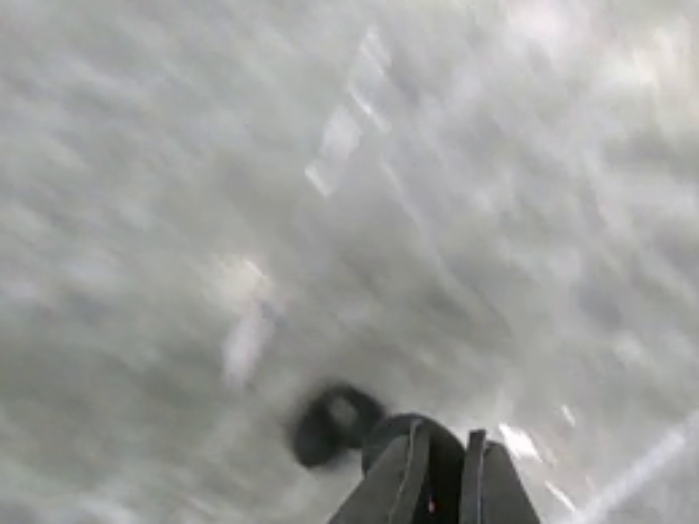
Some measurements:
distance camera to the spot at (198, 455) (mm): 320
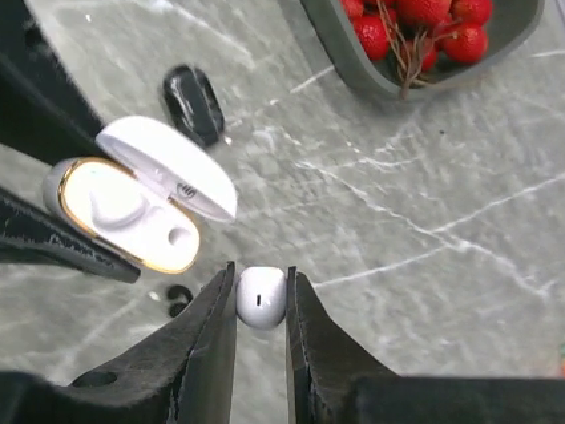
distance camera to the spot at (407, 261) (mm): 526
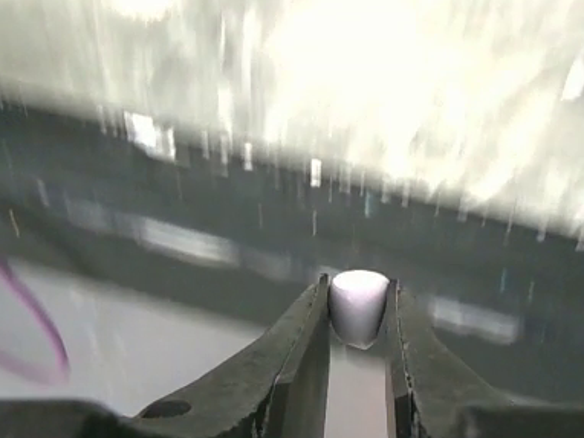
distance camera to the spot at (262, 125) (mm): 320
